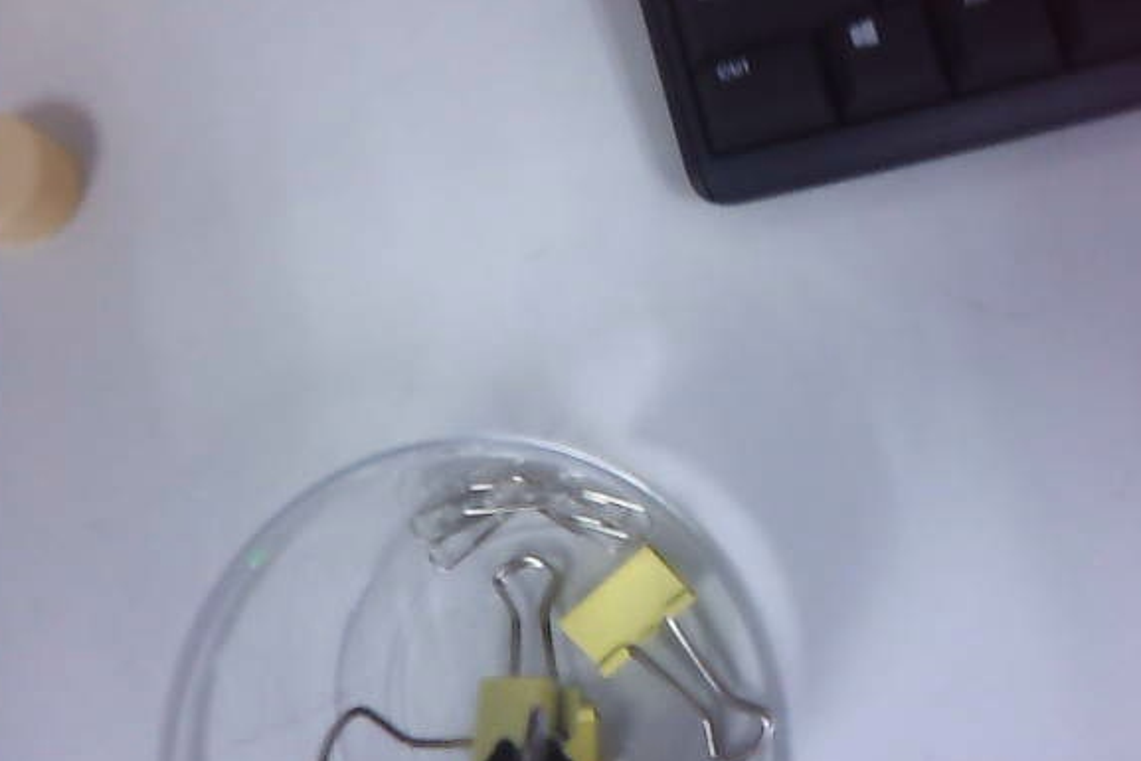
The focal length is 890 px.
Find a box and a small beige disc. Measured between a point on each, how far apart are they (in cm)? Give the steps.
Box: pixel (267, 546), depth ≈ 21.0 cm
Small beige disc: pixel (20, 174), depth ≈ 22.5 cm
Gap across the image ≈ 11.3 cm
Depth gap = 22.5 − 21.0 = 1.5 cm
Straight-line distance = √(gap across the image² + depth gap²) = √(11.3² + 1.5²) = 11.4 cm
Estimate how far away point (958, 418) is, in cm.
19.6
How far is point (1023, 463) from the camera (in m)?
0.193
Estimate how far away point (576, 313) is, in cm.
20.9
